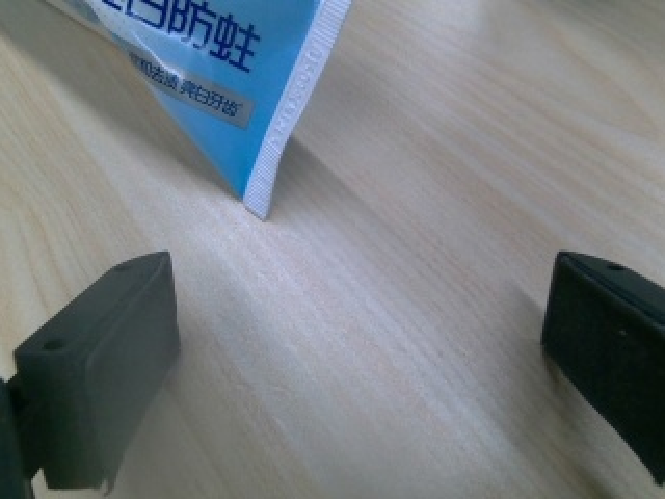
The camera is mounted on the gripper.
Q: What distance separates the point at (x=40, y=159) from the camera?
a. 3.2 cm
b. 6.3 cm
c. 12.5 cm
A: c.
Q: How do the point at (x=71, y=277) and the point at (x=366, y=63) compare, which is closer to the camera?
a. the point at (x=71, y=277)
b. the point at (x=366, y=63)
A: a.
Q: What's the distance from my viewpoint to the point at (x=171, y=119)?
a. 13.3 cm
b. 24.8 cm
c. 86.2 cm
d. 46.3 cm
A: a.
